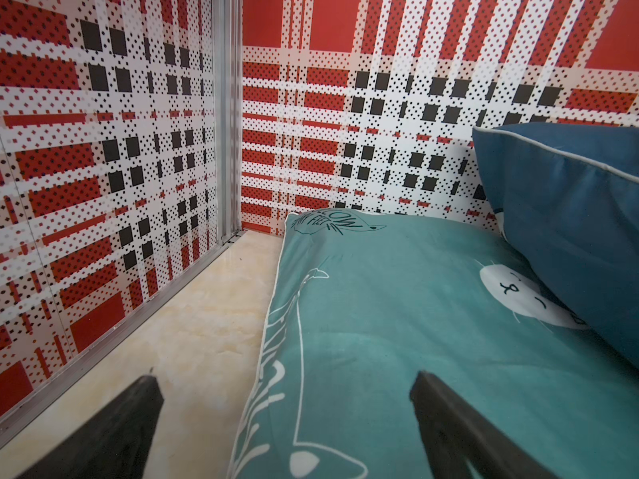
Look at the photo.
Aligning the TCP with the blue pillowcase near [572, 180] requires a shift to the right.
Along the tool axis, the blue pillowcase near [572, 180] sits beyond the tool tip by 17.4 centimetres.
